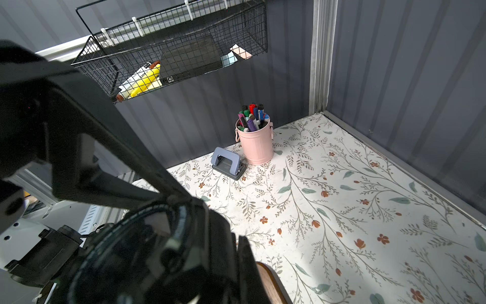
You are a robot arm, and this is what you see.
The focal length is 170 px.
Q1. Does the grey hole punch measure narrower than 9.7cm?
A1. yes

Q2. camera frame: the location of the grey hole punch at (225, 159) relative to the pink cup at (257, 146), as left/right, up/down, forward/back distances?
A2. left: 9.1cm, then down: 3.9cm, then forward: 7.0cm

